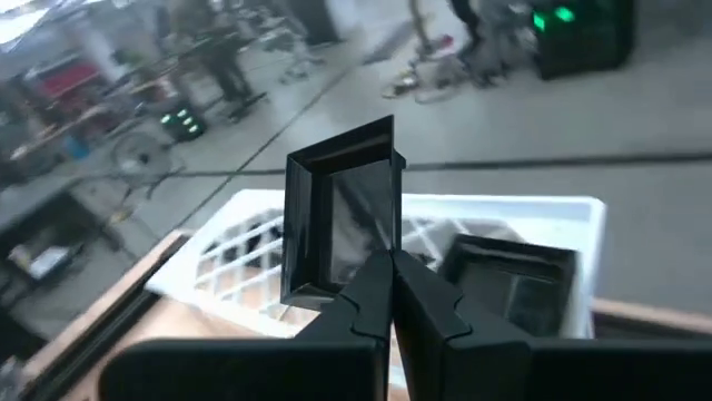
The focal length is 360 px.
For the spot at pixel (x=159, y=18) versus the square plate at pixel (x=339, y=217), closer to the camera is the square plate at pixel (x=339, y=217).
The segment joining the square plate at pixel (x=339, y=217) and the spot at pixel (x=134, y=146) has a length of 4.48 m.
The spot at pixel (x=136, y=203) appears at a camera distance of 3.56 m.
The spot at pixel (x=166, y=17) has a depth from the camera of 4.42 m.
